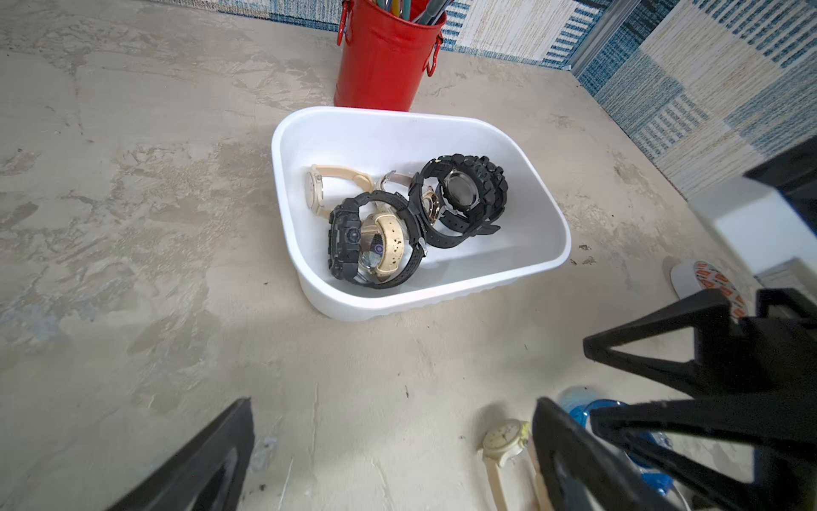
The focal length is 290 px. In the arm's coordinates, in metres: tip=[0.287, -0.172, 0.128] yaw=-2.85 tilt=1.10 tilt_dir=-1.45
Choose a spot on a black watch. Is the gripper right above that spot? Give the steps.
Black watch: pixel (461, 173)
Spot straight below the gripper: (341, 432)
Gap right in the image ≈ 0.083 m
Gap up in the image ≈ 0.192 m
Image right, in the arm's axes = (cos(yaw), sin(yaw)) = (cos(-2.85), sin(-2.85)) = (-0.958, -0.287)
Image up, in the arm's axes = (-sin(yaw), cos(yaw)) = (0.287, -0.958)
Move = gap right × image right + gap up × image up = 0.083 × (-0.958, -0.287) + 0.192 × (0.287, -0.958) = (-0.024, -0.208) m
Goal = tip + move = (0.287, -0.172) + (-0.024, -0.208) = (0.263, -0.380) m
Distance to move = √((-0.024)² + (-0.208)²) = 0.209 m
Lined up (within 0.02 m)? 0.209 ≥ 0.02, so no
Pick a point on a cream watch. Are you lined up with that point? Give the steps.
Cream watch: pixel (321, 171)
Spot straight below the gripper: (341, 432)
Gap right in the image ≈ -0.040 m
Gap up in the image ≈ 0.186 m
Image right, in the arm's axes = (cos(yaw), sin(yaw)) = (cos(-2.85), sin(-2.85)) = (-0.958, -0.287)
Image up, in the arm's axes = (-sin(yaw), cos(yaw)) = (0.287, -0.958)
Move = gap right × image right + gap up × image up = -0.040 × (-0.958, -0.287) + 0.186 × (0.287, -0.958) = (0.092, -0.167) m
Goal = tip + move = (0.287, -0.172) + (0.092, -0.167) = (0.379, -0.339) m
Distance to move = √(0.092² + (-0.167)²) = 0.191 m
Lined up (within 0.02 m)? 0.191 ≥ 0.02, so no
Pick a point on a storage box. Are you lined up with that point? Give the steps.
Storage box: pixel (372, 141)
Spot straight below the gripper: (341, 432)
Gap right in the image ≈ -0.001 m
Gap up in the image ≈ 0.213 m
Image right, in the arm's axes = (cos(yaw), sin(yaw)) = (cos(-2.85), sin(-2.85)) = (-0.958, -0.287)
Image up, in the arm's axes = (-sin(yaw), cos(yaw)) = (0.287, -0.958)
Move = gap right × image right + gap up × image up = -0.001 × (-0.958, -0.287) + 0.213 × (0.287, -0.958) = (0.062, -0.204) m
Goal = tip + move = (0.287, -0.172) + (0.062, -0.204) = (0.349, -0.376) m
Distance to move = √(0.062² + (-0.204)²) = 0.213 m
Lined up (within 0.02 m)? 0.213 ≥ 0.02, so no
